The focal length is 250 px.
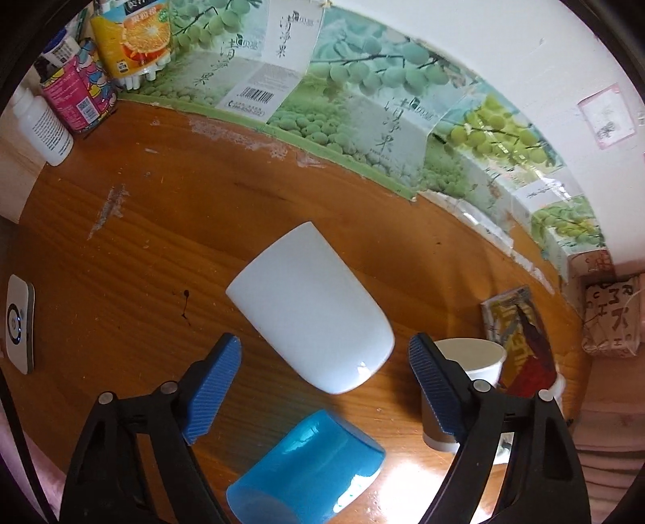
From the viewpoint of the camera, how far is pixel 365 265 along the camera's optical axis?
190mm

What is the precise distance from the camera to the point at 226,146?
0.18 metres

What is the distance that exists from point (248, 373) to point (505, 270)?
0.28m

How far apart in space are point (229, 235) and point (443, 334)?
0.640ft

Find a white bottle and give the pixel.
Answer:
(42, 122)

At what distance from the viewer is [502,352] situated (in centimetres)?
13.5

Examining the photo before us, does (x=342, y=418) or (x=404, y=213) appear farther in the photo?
(x=404, y=213)

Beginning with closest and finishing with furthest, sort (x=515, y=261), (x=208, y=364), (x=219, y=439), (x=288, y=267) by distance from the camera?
1. (x=208, y=364)
2. (x=288, y=267)
3. (x=219, y=439)
4. (x=515, y=261)

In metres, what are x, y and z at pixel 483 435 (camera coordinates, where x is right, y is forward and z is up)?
(0.045, 0.046, -0.046)

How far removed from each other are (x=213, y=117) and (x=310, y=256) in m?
0.17

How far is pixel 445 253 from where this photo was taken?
211 millimetres

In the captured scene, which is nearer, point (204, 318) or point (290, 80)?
point (204, 318)

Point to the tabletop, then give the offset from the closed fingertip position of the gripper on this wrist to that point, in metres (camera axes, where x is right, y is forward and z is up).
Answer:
[133,250], offset (-0.145, 0.018, 0.050)

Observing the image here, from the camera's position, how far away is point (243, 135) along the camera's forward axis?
0.18 metres

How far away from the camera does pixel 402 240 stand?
20.2cm

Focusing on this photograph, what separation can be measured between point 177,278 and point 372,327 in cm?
13.6

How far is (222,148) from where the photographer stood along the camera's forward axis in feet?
0.58

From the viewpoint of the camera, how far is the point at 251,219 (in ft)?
0.57

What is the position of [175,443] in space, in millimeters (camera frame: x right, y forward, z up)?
(-40, 46, -47)
